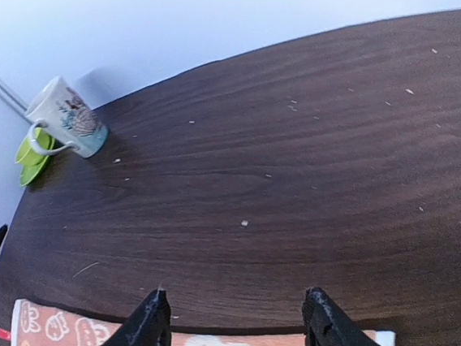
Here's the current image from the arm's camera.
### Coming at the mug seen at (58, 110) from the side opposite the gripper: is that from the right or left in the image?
left

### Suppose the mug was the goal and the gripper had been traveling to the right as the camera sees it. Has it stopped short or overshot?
overshot

